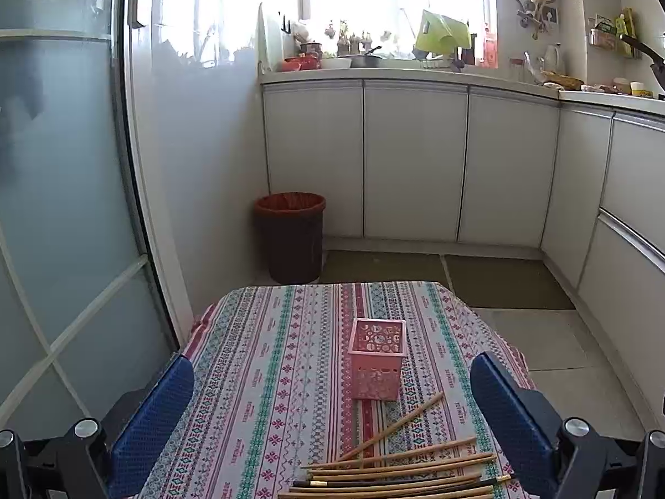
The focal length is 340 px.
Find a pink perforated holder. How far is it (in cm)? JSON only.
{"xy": [384, 354], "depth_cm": 43.1}
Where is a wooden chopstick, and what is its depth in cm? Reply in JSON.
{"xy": [387, 431], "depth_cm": 42.0}
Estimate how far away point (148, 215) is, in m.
0.497
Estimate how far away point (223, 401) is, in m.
0.472
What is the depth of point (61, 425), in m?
0.279
